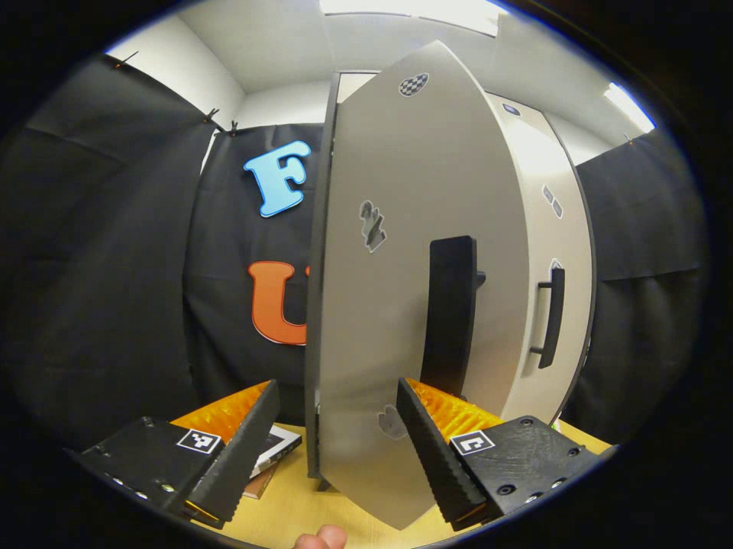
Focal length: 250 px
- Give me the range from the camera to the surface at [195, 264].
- 69.6 centimeters
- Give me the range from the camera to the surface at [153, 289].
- 53.5 centimeters
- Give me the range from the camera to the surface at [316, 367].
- 31.1 centimeters
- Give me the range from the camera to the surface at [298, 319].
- 78.5 centimeters
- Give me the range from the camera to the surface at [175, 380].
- 55.7 centimeters
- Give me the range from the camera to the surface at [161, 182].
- 53.1 centimeters
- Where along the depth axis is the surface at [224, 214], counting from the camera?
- 76.9 centimeters
